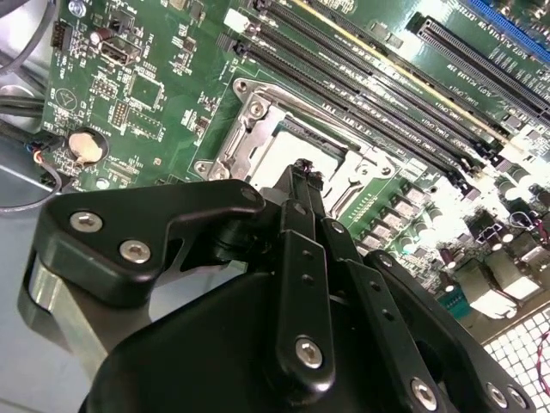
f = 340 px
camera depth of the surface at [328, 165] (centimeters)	19.2
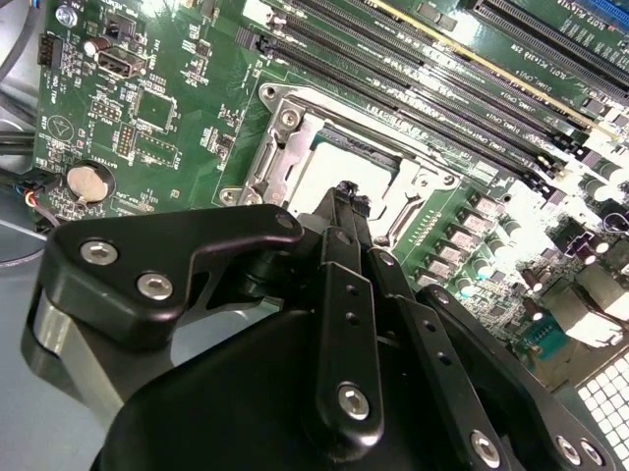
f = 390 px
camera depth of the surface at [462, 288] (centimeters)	21.3
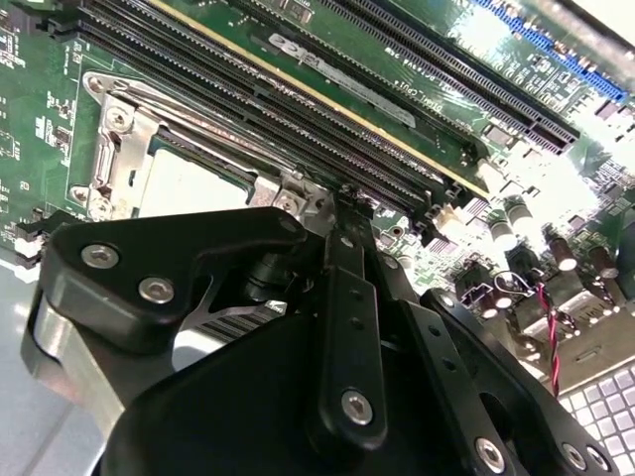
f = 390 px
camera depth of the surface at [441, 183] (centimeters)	14.2
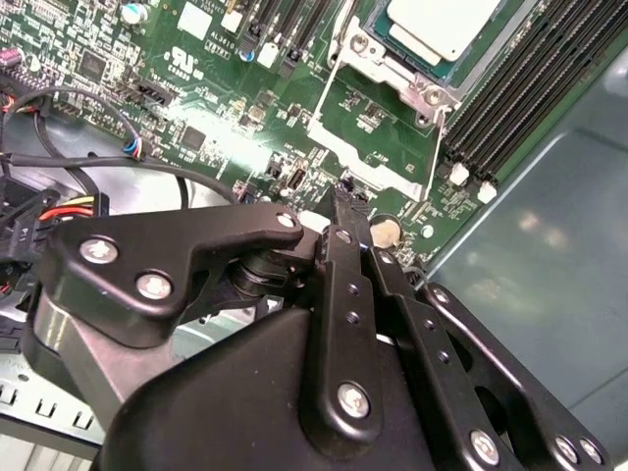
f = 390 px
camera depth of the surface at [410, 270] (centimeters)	24.1
